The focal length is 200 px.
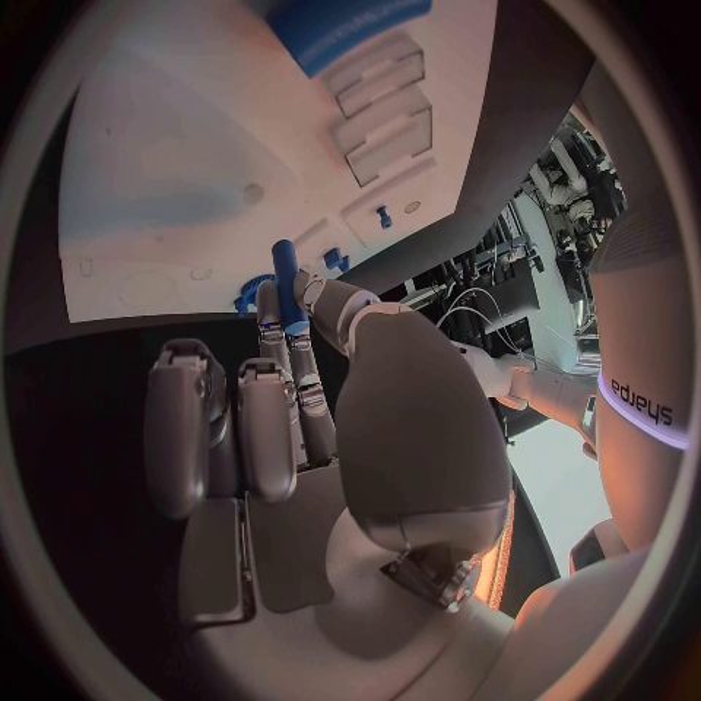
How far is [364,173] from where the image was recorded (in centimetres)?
13.1

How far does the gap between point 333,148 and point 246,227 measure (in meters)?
0.10

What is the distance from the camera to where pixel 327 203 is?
17.8 cm

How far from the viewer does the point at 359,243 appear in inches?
10.84

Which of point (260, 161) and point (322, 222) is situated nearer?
point (260, 161)

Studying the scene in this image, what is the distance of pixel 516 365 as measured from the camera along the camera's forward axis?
1.292 ft

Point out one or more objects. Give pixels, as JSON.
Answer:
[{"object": "small blue peg", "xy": [285, 259]}]

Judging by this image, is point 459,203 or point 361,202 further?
point 459,203

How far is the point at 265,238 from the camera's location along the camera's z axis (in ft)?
0.60

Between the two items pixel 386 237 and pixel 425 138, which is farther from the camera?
pixel 386 237

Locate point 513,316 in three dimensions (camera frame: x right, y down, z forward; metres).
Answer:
(1.260, -0.199, 1.170)

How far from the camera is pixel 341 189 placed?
16.5 centimetres

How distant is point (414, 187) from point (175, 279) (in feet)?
0.89

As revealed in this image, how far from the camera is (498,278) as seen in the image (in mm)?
1192

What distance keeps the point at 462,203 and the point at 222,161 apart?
36.0 centimetres

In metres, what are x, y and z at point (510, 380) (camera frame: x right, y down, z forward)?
(0.413, 0.064, 0.394)

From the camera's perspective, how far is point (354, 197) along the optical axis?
18.4 cm

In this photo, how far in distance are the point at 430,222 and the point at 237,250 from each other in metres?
0.30
